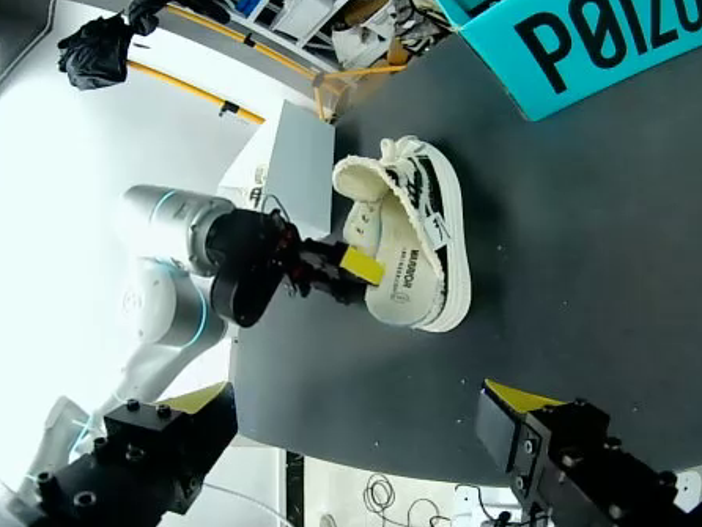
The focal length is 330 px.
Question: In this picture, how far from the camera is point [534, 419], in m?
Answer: 0.066 m

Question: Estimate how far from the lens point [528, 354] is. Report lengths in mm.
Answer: 266 mm

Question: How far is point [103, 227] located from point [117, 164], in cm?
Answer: 37.6 cm

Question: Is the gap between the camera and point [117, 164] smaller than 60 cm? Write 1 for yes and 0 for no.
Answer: 0

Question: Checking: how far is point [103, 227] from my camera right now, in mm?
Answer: 1327 mm

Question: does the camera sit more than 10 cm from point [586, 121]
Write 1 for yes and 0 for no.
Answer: 1

